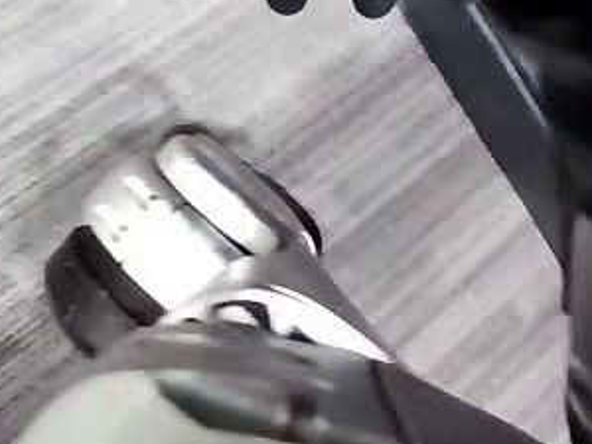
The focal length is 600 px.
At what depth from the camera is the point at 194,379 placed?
115 millimetres

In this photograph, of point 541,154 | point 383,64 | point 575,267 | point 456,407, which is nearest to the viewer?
point 575,267

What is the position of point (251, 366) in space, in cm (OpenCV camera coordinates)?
(-0.8, 2.6, 11.6)

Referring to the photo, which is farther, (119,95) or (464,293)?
(464,293)

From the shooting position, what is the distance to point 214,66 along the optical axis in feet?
1.88

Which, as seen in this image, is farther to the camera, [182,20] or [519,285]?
[519,285]

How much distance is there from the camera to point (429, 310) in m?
0.62

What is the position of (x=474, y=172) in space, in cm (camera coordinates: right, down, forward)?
(19.2, -5.3, 62.4)

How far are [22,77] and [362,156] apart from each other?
322 mm

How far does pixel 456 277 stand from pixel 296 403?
1.789 feet

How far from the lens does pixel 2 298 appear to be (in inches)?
22.12

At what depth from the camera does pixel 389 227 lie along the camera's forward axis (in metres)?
0.61

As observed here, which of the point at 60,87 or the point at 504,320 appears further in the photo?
the point at 504,320

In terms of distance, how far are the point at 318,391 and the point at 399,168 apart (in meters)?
0.52

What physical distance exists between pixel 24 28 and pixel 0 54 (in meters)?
0.03

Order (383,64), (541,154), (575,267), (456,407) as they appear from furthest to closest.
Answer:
(383,64) → (541,154) → (456,407) → (575,267)

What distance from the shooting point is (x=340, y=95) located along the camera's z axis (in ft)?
1.96

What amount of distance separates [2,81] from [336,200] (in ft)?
1.05

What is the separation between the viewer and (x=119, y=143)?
1.856ft

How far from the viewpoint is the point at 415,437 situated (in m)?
0.10

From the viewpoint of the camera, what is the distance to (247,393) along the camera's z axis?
110mm

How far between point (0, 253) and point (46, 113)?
5.04 inches

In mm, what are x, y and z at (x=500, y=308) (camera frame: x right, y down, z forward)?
(218, 91, 634)
